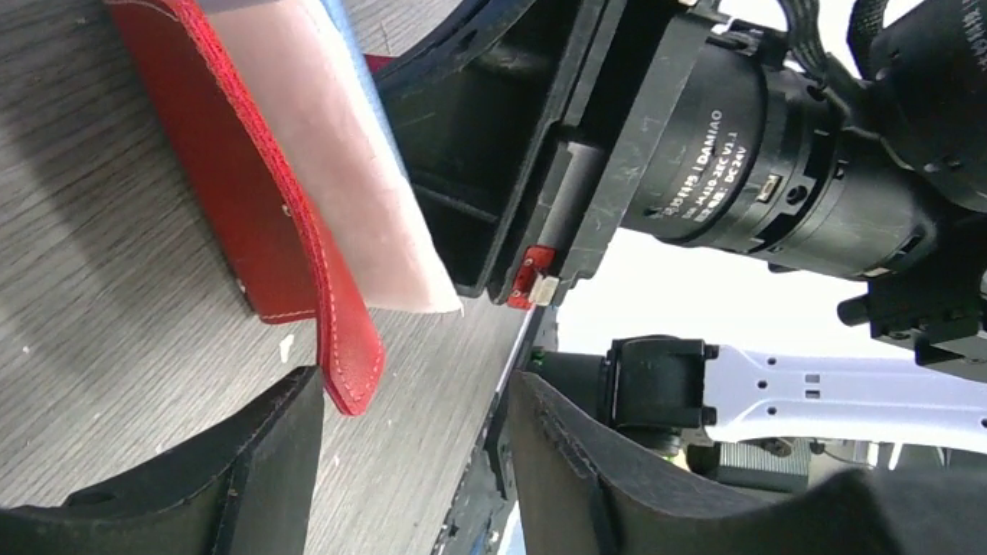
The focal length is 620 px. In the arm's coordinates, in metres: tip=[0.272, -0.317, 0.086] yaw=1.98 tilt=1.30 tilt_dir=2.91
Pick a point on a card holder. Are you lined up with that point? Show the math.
Card holder: at (277, 241)
Spot straight below the gripper: (350, 374)
Error right in the image ≈ 0.011 m (measured in the arm's xy plane; from this camera angle, the point appears left of the landing spot)
Error up in the image ≈ 0.036 m
Image right, in the arm's axes = (cos(yaw), sin(yaw)) = (cos(1.98), sin(1.98)) = (-0.398, 0.917)
Image up, in the arm's axes = (-sin(yaw), cos(yaw)) = (-0.917, -0.398)
Move = error right × image right + error up × image up = 0.011 × (-0.398, 0.917) + 0.036 × (-0.917, -0.398) = (-0.037, -0.004) m
Target = tip + move = (0.272, -0.317) + (-0.037, -0.004) = (0.235, -0.321) m
Length of the move = √((-0.037)² + (-0.004)²) = 0.037 m
Lined up (within 0.02 m)? 0.037 ≥ 0.02, so no
